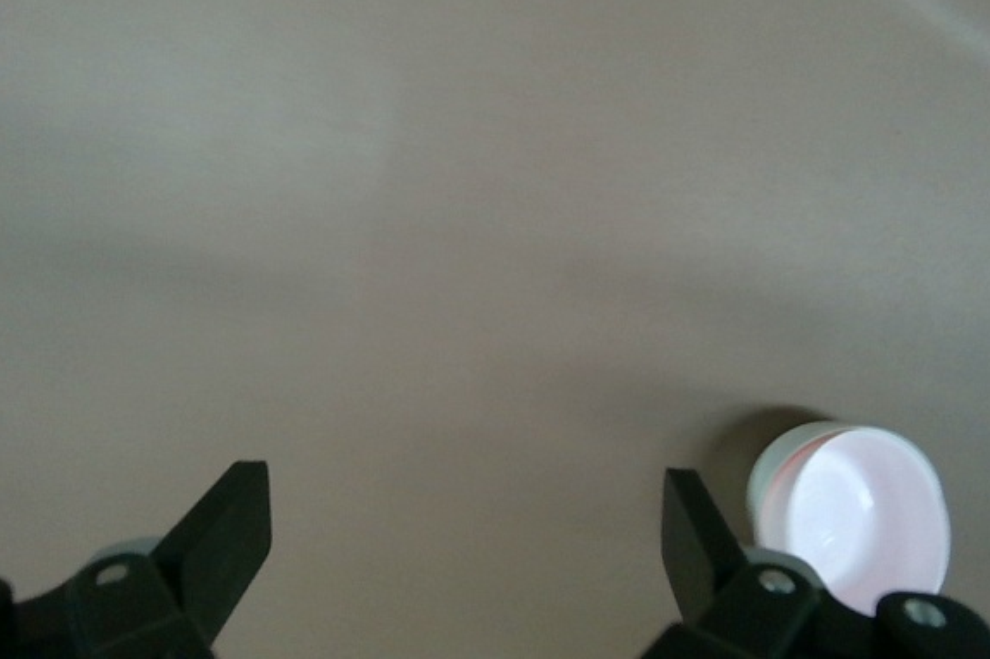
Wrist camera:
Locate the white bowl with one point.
(776, 454)
